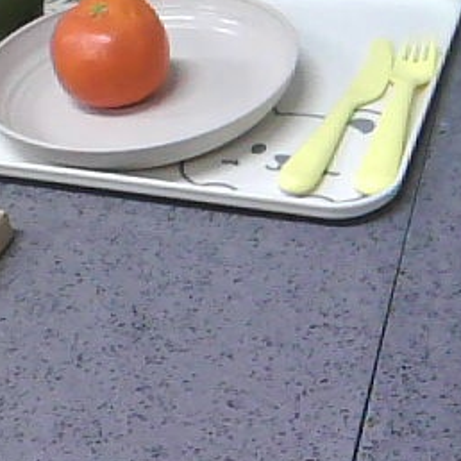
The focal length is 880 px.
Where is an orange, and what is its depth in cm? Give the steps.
Pixel: (109, 52)
Endpoints: (54, 69), (164, 32)
Size in the image = sqrt((164 - 54)^2 + (69 - 32)^2) = 116 px
Physical size: about 6.9 cm
Distance = focal length * physical size / size in the image = 880 * 6.9 / 116 = 52.3 cm
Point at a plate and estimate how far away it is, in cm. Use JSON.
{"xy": [233, 45], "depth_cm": 59.7}
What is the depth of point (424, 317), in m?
0.408
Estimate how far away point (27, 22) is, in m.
0.605
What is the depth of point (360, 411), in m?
0.372
